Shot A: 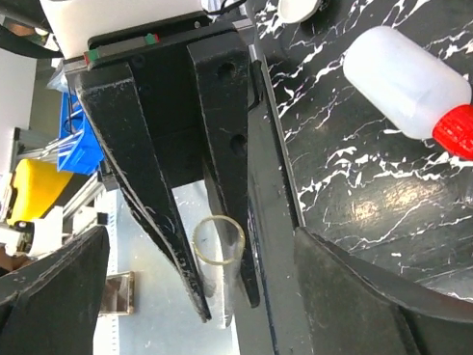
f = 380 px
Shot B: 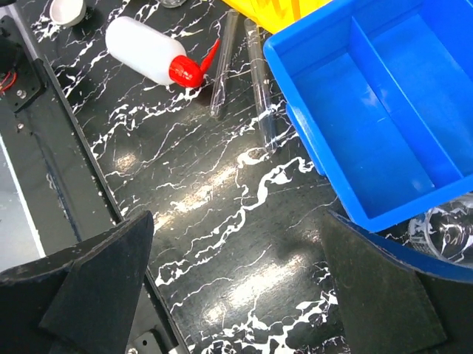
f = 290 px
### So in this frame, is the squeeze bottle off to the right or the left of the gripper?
left

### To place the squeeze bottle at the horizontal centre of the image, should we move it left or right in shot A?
left

